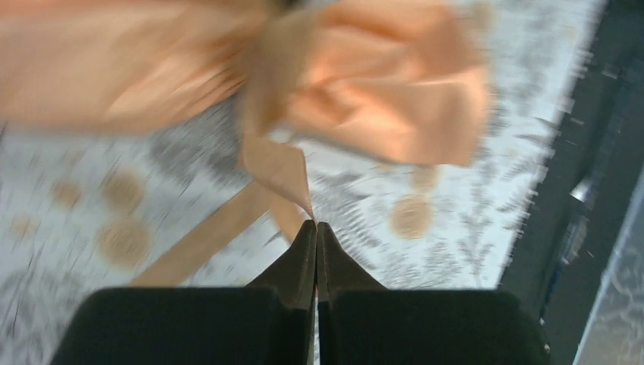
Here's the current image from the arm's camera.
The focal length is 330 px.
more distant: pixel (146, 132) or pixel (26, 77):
Pixel (146, 132).
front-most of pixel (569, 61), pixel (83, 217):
Pixel (83, 217).
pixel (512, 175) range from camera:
312 millimeters.
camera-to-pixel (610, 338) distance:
355 millimeters.
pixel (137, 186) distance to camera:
248 millimeters.
